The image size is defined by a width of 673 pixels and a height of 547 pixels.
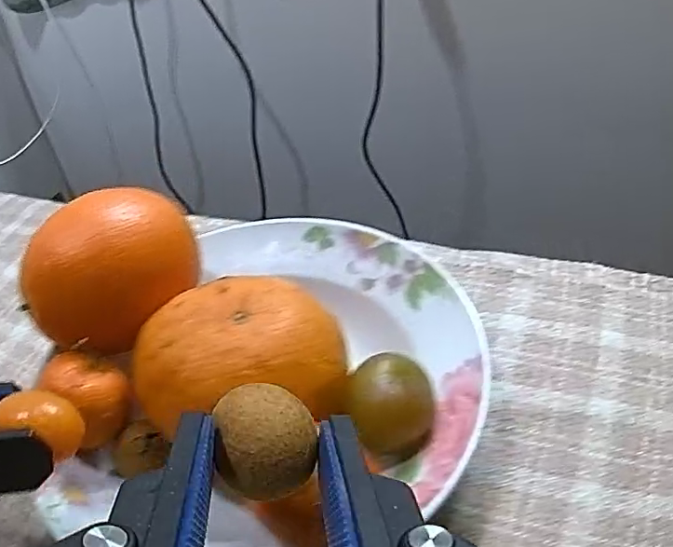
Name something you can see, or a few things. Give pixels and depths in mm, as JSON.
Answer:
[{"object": "brown fruit", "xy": [264, 455], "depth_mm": 114}]

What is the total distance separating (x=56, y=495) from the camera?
0.563 ft

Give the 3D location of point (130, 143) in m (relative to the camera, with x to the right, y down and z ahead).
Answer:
(-0.222, -0.143, 0.586)

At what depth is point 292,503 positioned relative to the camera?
0.142 meters

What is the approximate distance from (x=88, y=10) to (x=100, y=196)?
386 millimetres

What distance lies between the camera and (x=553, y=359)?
0.232 metres

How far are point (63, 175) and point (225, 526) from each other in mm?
613

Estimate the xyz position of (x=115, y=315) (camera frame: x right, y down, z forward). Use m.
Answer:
(-0.080, 0.015, 0.196)

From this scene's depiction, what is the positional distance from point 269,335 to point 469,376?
0.071 meters

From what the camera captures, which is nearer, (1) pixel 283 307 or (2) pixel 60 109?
(1) pixel 283 307

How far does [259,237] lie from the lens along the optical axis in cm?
27.1

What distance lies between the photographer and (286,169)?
1.759 feet

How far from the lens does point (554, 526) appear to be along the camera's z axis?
17.7 centimetres

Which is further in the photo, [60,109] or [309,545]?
[60,109]

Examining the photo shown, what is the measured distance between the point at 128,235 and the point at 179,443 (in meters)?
0.115

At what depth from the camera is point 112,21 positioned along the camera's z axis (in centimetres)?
48.5

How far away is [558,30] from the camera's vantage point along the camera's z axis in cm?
35.8
